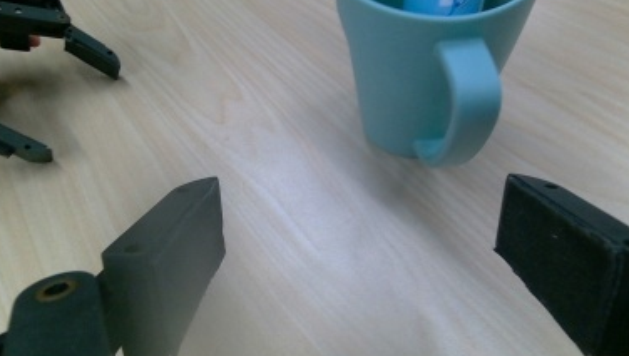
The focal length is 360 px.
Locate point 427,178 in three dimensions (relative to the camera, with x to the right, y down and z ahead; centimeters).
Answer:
(6.5, 0.0, 20.7)

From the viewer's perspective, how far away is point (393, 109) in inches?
7.12

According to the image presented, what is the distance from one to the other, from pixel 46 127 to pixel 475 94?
0.951 feet

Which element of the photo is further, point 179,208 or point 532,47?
point 532,47

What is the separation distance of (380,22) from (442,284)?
12.4cm

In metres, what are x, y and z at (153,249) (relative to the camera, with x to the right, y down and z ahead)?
(-0.029, 0.013, 0.066)

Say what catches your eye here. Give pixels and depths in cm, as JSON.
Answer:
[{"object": "mug", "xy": [419, 66], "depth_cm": 14.9}]

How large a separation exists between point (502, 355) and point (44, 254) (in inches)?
9.66

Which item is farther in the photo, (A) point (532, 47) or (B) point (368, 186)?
(A) point (532, 47)

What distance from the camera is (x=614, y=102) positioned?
0.218 m

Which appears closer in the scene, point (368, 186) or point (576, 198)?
point (576, 198)

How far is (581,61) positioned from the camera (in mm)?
239

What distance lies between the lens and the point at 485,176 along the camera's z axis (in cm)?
20.3

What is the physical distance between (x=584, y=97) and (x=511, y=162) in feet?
0.242

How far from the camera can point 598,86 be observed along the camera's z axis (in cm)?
22.6

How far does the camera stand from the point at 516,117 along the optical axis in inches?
8.72

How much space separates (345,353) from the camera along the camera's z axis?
0.543 feet

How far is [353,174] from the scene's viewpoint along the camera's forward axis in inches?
8.43
